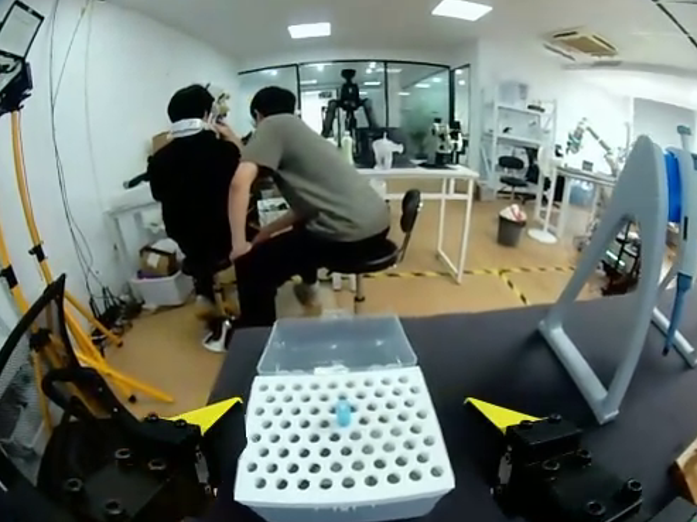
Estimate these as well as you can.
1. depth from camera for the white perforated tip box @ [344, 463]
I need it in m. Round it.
About 0.15 meters from the camera.
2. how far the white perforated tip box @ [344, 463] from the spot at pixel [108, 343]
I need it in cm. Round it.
Straight line: 207 centimeters.
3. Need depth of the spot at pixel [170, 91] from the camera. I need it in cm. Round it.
The spot at pixel [170, 91] sits about 252 centimeters away.
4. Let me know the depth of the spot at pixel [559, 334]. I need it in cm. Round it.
The spot at pixel [559, 334] sits about 31 centimeters away.
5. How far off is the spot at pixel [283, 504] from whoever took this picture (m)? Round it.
Depth: 0.12 meters.
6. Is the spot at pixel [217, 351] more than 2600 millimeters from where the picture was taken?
No.
